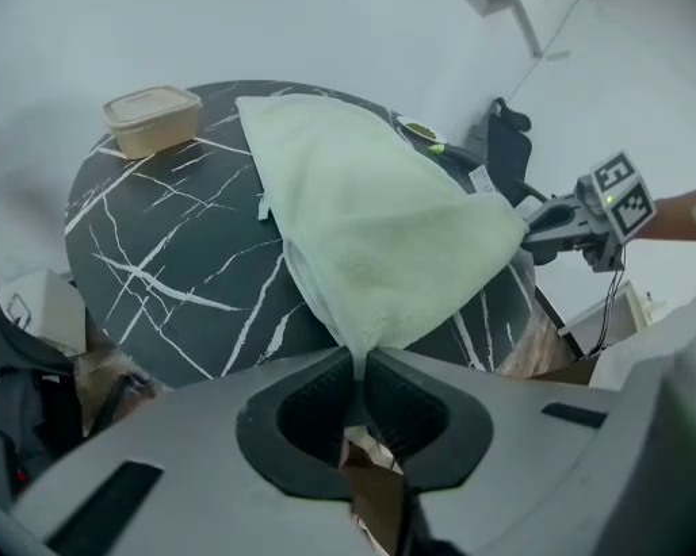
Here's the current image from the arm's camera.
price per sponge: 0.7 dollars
Length of the straight line joining the point at (x=174, y=307) and the cloth at pixel (x=378, y=218)? Tell me briefly.
Estimated: 17.0 cm.

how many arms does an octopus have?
eight

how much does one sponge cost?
0.7 dollars

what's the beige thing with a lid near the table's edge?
a food container

Is the point at (x=222, y=356) or is the cloth at pixel (x=378, y=218) the farther one from the camera? Tell me briefly.
The farther one is the cloth at pixel (x=378, y=218).

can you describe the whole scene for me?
a pale green cloth is spread over a round black table with white marble-like veins, and two grippers are holding it, one at the bottom of the view and one on the right. a lidded container sits near the table's left edge. the floor and walls around it are pale, with some boxes and dark items nearby.

How much is the distance from the point at (x=438, y=179) to the point at (x=228, y=137)? Tell me briefly.
Roughly 31.2 cm in a straight line.

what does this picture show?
two grippers holding a light green towel by its corners over a round, dark marble-look table.

